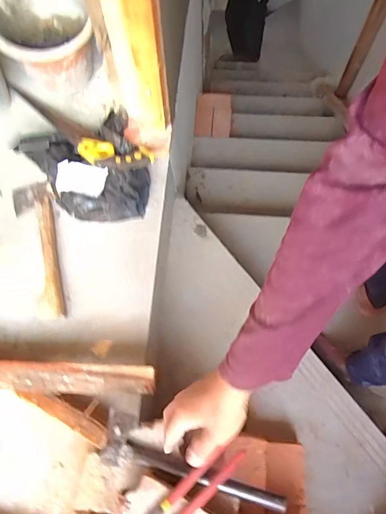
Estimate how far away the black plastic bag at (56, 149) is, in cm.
88.0
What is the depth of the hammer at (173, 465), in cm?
58.8
